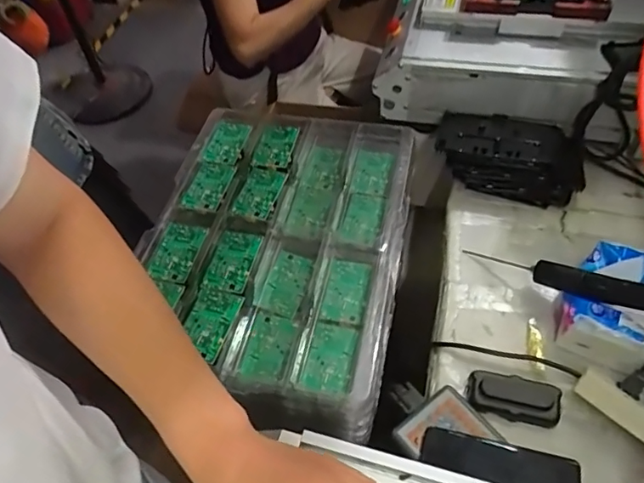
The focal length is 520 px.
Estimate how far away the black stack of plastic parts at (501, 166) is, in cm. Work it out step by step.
Opposite edges: (435, 143), (584, 173)
True size ≈ 25.1 cm
Size in the image = √((584 − 435)² + (173 − 143)²) = 152 px
Depth = focal length × true size / size in the image = 520 × 25.1 / 152 = 85.9 cm
